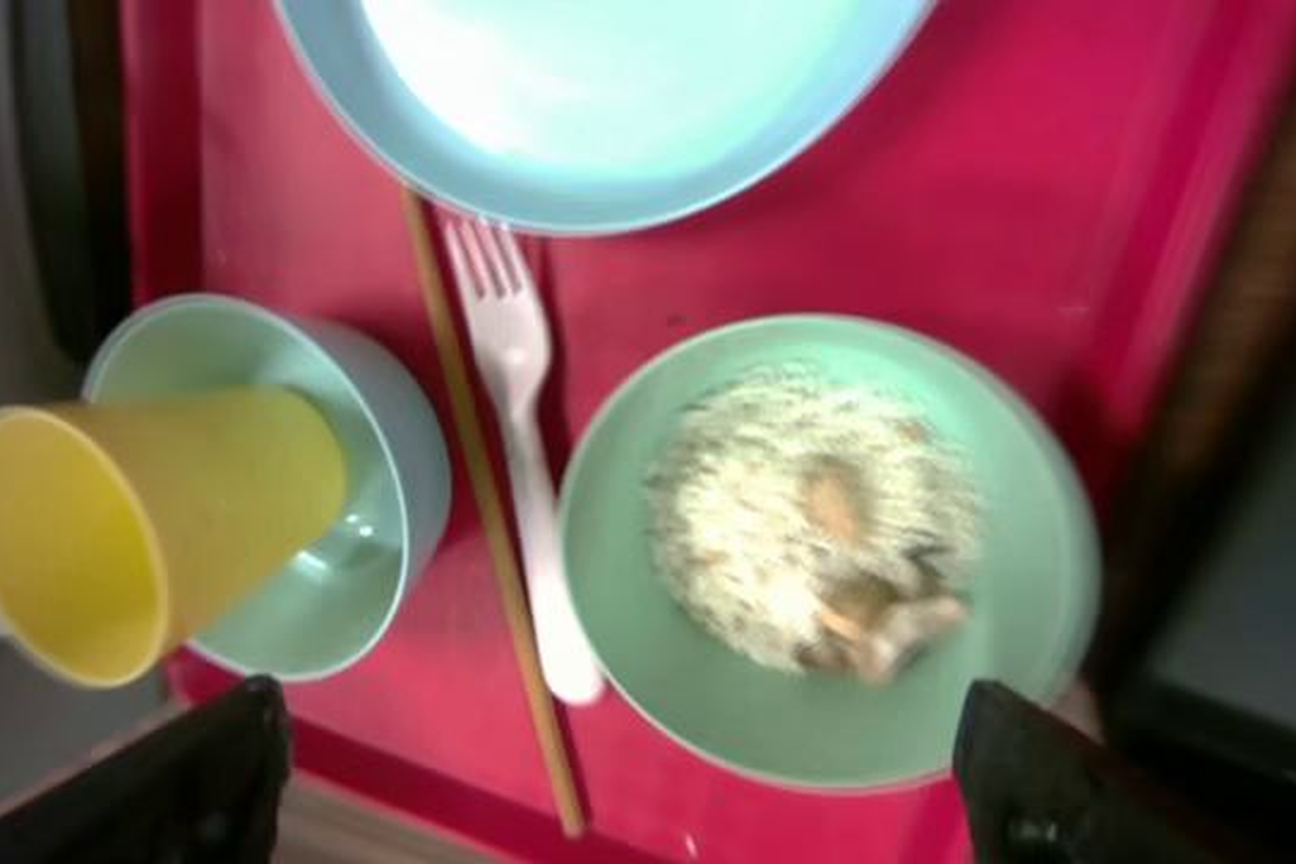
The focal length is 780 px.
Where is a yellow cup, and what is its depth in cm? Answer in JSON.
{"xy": [166, 548], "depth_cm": 18.5}
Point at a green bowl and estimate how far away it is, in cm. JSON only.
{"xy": [817, 733], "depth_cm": 20.7}
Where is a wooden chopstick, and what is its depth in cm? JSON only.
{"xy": [462, 394], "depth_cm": 24.4}
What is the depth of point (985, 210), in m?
0.19
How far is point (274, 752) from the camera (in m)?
0.09
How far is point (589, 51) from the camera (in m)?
0.20
